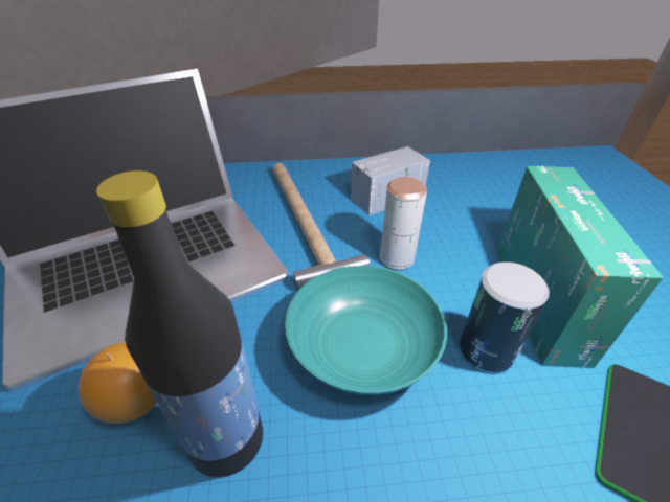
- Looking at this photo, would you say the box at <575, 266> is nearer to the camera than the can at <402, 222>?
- yes
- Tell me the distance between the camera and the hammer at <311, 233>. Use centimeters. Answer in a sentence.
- The scene depth at the hammer at <311, 233> is 62.7 centimeters.
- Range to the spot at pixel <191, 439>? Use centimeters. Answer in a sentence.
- The image puts the spot at pixel <191, 439> at a depth of 32.8 centimeters.
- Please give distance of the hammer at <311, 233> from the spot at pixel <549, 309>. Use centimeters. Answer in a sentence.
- The real-world distance between the hammer at <311, 233> and the spot at pixel <549, 309> is approximately 34.4 centimeters.
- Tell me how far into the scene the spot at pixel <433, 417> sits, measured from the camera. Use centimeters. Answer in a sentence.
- Measured from the camera, the spot at pixel <433, 417> is 42.5 centimeters away.
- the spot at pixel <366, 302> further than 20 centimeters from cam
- yes
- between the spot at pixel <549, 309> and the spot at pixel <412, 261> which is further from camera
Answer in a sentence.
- Between the spot at pixel <549, 309> and the spot at pixel <412, 261>, the greater distance from the camera belongs to the spot at pixel <412, 261>.
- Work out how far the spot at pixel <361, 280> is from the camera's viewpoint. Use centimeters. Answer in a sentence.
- The camera sees the spot at pixel <361, 280> at a depth of 53.8 centimeters.
